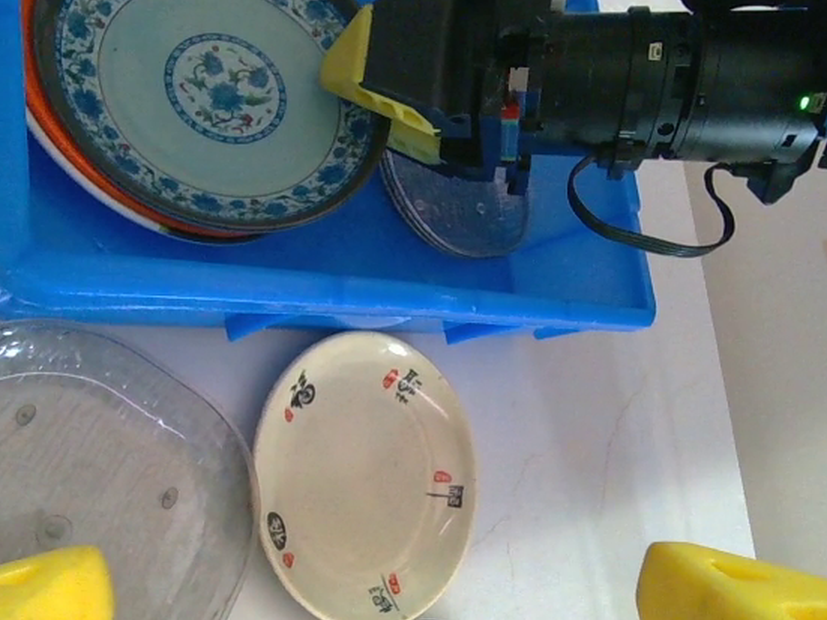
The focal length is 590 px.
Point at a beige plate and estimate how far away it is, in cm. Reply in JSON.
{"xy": [365, 445], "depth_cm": 32.6}
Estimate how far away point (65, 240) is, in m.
0.240
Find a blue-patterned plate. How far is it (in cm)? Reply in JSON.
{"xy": [191, 96], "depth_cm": 26.3}
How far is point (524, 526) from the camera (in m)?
0.407
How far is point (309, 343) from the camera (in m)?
0.315
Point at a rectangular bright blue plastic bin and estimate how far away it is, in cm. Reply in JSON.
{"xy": [57, 257], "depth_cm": 15.1}
